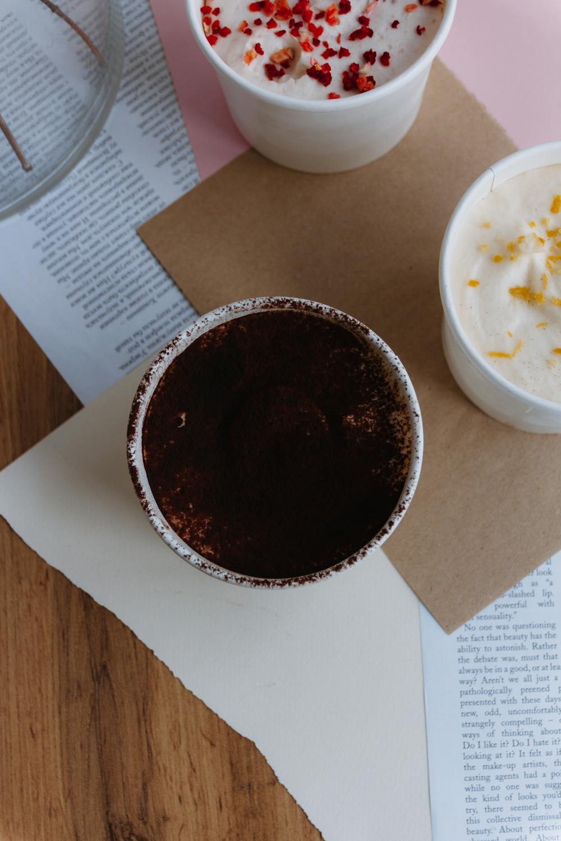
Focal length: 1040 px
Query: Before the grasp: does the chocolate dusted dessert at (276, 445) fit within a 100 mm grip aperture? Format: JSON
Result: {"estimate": true}
